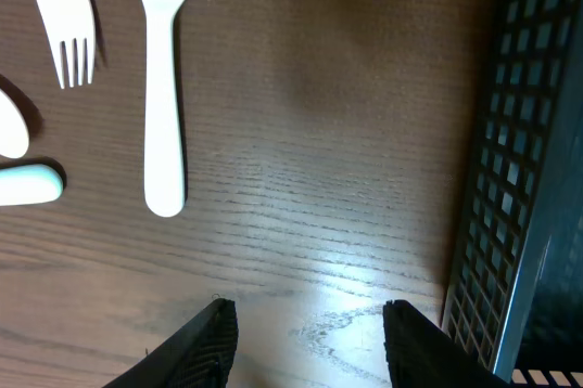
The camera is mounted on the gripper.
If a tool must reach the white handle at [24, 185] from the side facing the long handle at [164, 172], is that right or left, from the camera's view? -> right
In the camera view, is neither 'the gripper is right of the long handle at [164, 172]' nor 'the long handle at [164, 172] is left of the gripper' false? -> yes
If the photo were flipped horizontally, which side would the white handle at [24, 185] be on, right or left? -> right
